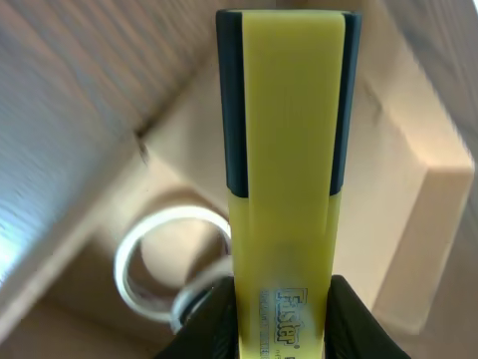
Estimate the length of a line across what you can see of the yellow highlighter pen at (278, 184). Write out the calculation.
Real span: about 2.4 cm
Endpoints: (227, 184), (342, 184)
Apparent span = 342 - 227 = 115 px
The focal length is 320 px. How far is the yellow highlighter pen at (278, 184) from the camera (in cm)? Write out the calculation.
Depth = focal length * real span / apparent span = 320 * 2.4 / 115 = 6.7 cm
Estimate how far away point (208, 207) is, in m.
0.27
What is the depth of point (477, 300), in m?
0.50
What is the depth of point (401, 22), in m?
0.31
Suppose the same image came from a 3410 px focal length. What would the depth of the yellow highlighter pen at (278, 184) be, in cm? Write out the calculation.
Depth = focal length * real span / apparent span = 3410 * 2.4 / 115 = 71.2 cm
